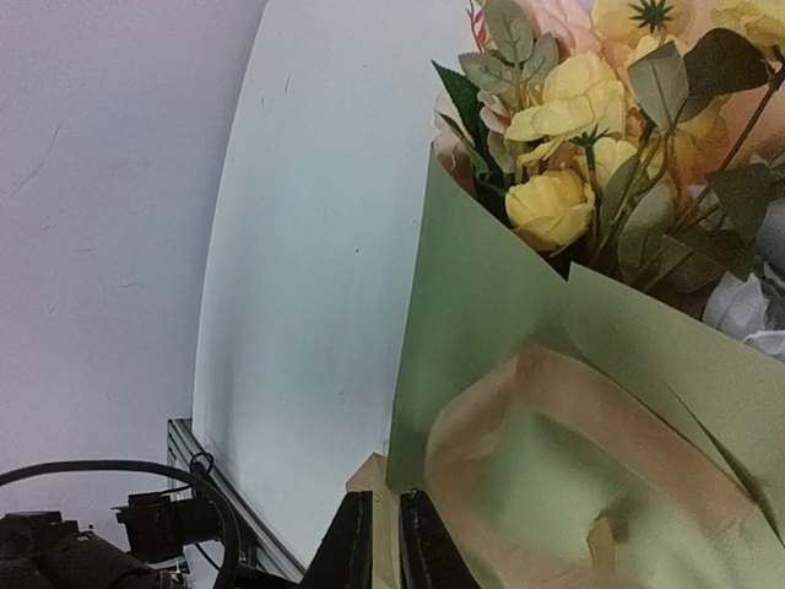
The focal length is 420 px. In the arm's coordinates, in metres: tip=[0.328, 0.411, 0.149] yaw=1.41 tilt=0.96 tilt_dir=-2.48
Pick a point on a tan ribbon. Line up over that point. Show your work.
Tan ribbon: at (557, 387)
Spot straight below the gripper: (557, 436)
Error right in the picture ≈ 0.001 m
Error up in the picture ≈ 0.021 m
Picture right, in the arm's axes = (cos(yaw), sin(yaw)) = (cos(1.41), sin(1.41)) = (0.160, 0.987)
Picture up, in the arm's axes = (-sin(yaw), cos(yaw)) = (-0.987, 0.160)
Move = error right × picture right + error up × picture up = 0.001 × (0.160, 0.987) + 0.021 × (-0.987, 0.160) = (-0.021, 0.004) m
Goal = tip + move = (0.328, 0.411) + (-0.021, 0.004) = (0.307, 0.415) m
Distance to move = √((-0.021)² + 0.004²) = 0.021 m
Lined up before the move (within 0.02 m)? 0.021 ≥ 0.02, so no
